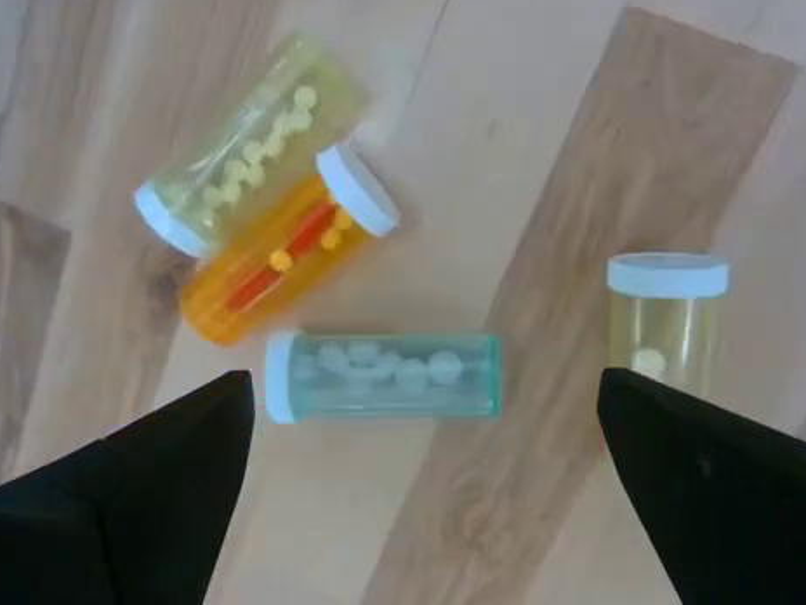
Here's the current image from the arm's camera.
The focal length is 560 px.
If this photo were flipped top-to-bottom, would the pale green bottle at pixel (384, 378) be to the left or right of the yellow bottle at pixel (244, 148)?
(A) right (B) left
(A)

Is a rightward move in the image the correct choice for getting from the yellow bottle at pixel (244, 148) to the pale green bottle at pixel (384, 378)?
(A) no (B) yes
(B)

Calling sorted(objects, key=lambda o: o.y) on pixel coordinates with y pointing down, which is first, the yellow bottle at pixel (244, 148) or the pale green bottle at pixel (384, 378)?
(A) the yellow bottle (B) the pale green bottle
(A)

